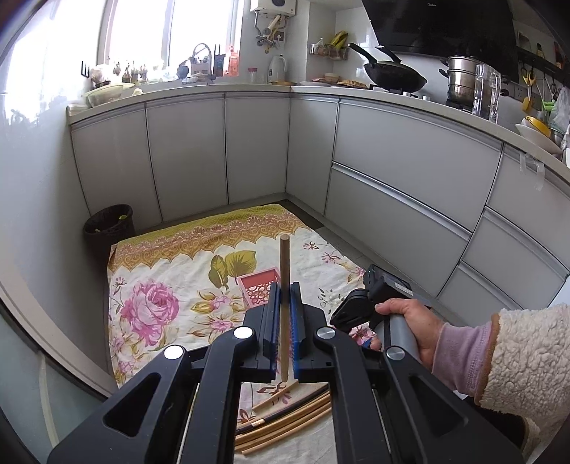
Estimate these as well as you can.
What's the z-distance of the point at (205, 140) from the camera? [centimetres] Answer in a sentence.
The camera sees the point at (205, 140) at a depth of 102cm.
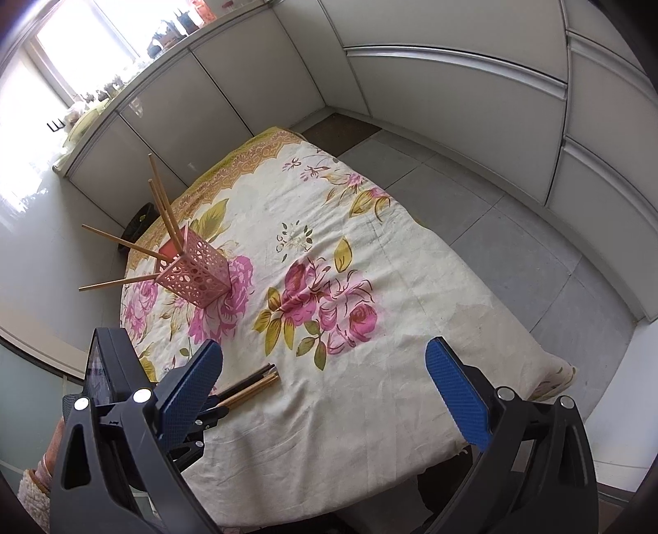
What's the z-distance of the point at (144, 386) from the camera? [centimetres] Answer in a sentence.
The camera sees the point at (144, 386) at a depth of 12cm.
